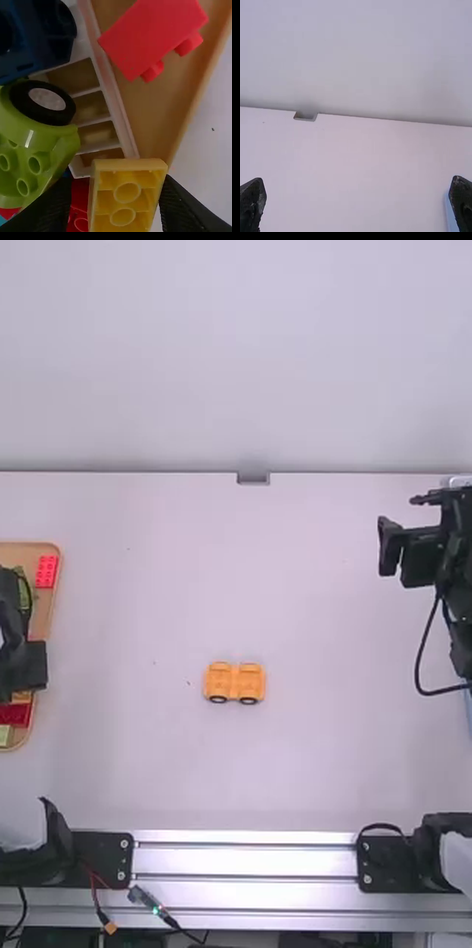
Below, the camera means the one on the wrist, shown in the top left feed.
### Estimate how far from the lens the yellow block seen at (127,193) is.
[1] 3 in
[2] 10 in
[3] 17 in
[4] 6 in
1

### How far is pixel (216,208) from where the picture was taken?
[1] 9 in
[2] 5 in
2

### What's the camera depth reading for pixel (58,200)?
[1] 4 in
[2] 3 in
2

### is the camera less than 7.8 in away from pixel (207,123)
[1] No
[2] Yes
2

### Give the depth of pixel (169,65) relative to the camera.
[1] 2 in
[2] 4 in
2

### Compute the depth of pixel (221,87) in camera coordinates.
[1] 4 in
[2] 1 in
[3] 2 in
1

